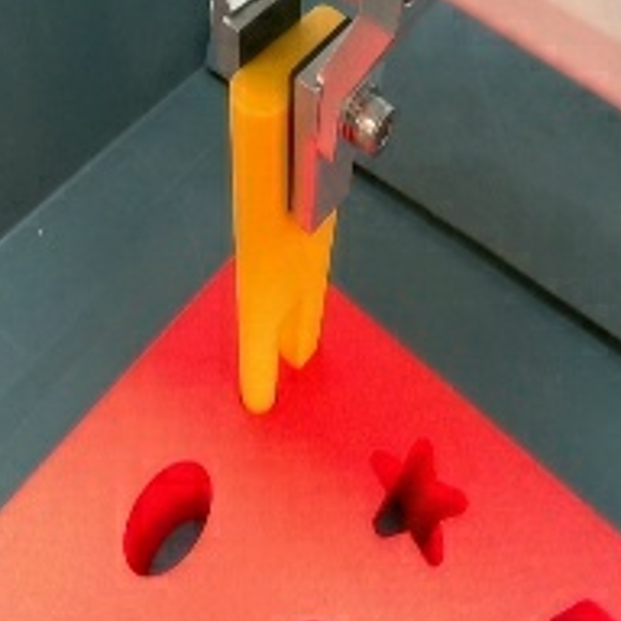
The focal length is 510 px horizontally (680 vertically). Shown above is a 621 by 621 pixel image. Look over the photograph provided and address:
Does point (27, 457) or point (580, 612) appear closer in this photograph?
point (580, 612)

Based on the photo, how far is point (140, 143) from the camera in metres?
0.356

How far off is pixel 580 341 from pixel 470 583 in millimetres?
169

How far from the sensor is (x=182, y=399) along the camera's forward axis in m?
0.209

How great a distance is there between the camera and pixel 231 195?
34.0 cm

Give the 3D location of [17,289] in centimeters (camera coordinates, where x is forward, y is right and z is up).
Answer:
(28.6, -17.5, 0.9)

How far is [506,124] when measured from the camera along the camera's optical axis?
1.038 feet

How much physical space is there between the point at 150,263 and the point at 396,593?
0.202 meters

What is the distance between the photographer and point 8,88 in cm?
27.9

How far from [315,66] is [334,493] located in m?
0.124

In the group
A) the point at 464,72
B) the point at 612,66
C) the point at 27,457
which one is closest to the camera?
the point at 612,66

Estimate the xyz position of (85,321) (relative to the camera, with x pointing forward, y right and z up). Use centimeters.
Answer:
(28.1, -13.0, -0.5)

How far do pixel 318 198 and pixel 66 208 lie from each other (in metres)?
0.246

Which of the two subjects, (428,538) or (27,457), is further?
(27,457)

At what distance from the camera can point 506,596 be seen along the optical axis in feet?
0.618

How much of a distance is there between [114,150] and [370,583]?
0.282 metres

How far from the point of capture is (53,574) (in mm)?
172

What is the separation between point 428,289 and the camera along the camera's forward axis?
31.8 cm

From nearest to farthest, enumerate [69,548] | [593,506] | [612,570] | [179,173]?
[69,548]
[612,570]
[593,506]
[179,173]

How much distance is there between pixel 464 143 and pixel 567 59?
269 millimetres

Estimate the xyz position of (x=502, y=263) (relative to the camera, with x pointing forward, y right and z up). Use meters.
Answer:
(0.334, 0.122, 0.023)

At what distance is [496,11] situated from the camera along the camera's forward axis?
73 mm

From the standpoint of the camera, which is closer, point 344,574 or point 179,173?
point 344,574
